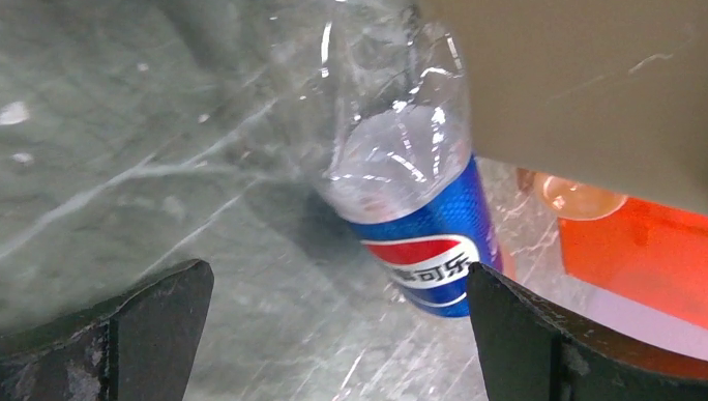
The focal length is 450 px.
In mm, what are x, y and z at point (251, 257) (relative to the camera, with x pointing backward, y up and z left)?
(-168, -22, 39)

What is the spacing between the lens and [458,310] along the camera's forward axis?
194 mm

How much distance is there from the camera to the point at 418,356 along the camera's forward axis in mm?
297

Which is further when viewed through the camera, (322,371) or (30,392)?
(322,371)

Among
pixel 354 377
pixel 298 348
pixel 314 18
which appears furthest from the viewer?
pixel 354 377

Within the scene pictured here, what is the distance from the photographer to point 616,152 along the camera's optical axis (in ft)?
0.519

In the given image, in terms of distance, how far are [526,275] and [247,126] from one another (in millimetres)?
361

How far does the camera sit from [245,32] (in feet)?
0.472

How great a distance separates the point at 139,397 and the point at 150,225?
0.053 m

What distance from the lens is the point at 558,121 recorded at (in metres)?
0.170

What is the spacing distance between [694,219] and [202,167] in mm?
385

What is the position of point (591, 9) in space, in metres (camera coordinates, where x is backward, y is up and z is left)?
(-0.149, 0.063, -0.078)

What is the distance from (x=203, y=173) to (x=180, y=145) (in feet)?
0.040

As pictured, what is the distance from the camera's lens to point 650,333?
75.1 cm

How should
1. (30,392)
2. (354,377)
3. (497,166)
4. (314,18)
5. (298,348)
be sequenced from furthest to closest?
(497,166) > (354,377) > (298,348) > (314,18) > (30,392)

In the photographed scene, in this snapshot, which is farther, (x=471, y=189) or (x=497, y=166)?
(x=497, y=166)

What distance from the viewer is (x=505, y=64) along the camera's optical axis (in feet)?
0.585

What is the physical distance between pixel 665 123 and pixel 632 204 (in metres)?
0.279

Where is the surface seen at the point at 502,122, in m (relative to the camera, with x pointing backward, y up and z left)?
(-0.189, 0.032, -0.062)

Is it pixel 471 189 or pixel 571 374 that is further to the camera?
pixel 471 189

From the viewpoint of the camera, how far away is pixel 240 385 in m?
0.179

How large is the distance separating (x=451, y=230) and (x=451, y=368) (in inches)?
8.95

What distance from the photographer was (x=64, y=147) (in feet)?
0.371
